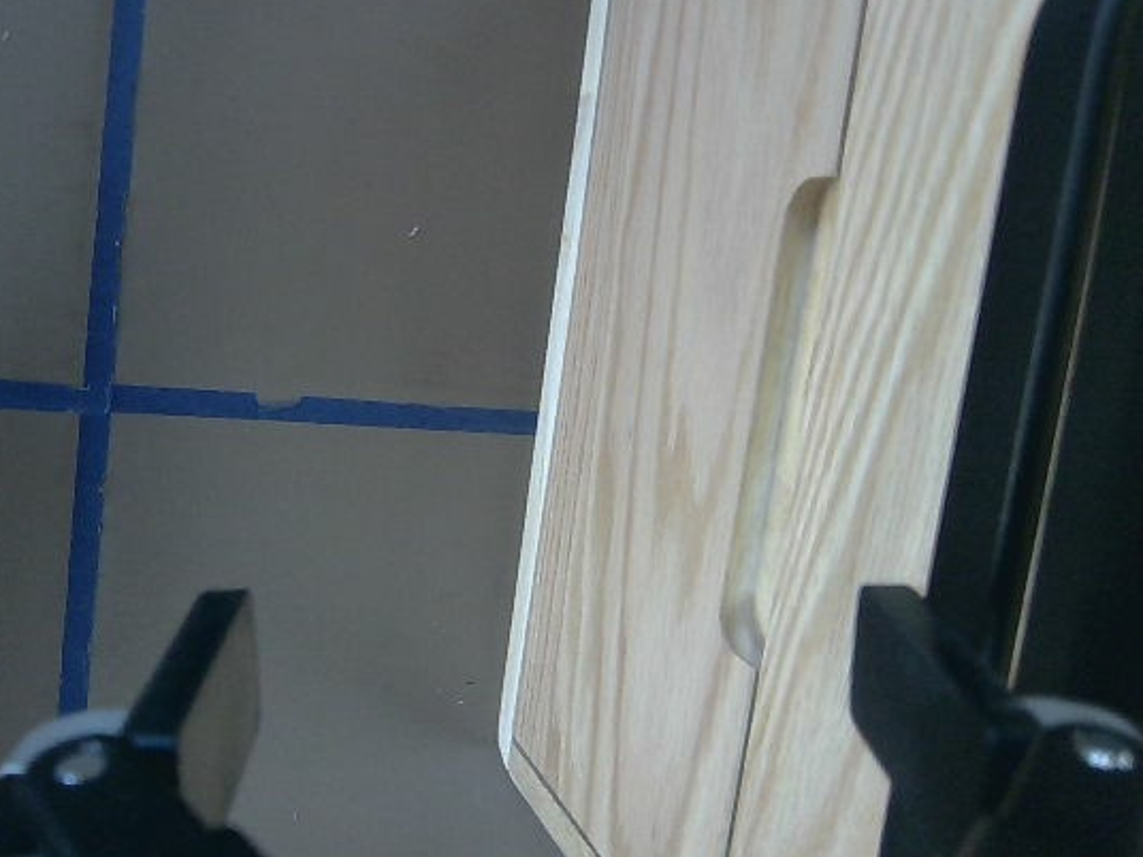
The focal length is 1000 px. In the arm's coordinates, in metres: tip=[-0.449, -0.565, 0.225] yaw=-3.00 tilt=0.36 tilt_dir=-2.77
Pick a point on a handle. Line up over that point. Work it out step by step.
Handle: at (779, 435)
Spot straight below the gripper: (320, 414)
Offset right in the image ≈ 0.087 m
Offset up in the image ≈ 0.013 m, after correcting for the viewing angle (in raw pixels, the point is below the landing spot)
Image right, in the arm's axes = (cos(yaw), sin(yaw)) = (cos(-3.00), sin(-3.00)) = (-0.990, -0.141)
Image up, in the arm's axes = (-sin(yaw), cos(yaw)) = (0.141, -0.990)
Move = offset right · image right + offset up · image up = 0.087 · (-0.990, -0.141) + 0.013 · (0.141, -0.990) = (-0.084, -0.025) m
Target = tip + move = (-0.449, -0.565) + (-0.084, -0.025) = (-0.533, -0.590) m
Length of the move = √((-0.084)² + (-0.025)²) = 0.088 m
Lined up before the move (within 0.02 m)? 0.088 ≥ 0.02, so no
